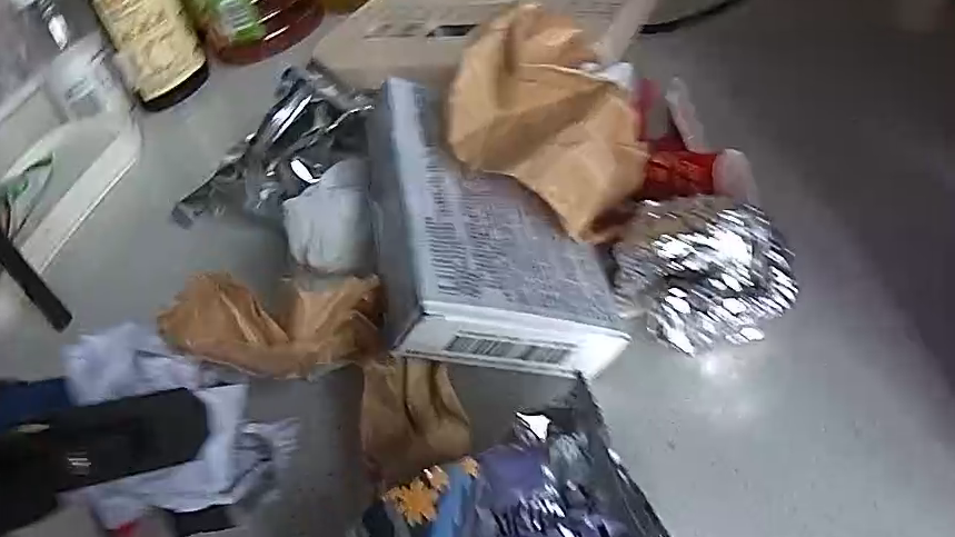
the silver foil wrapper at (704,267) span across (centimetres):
5
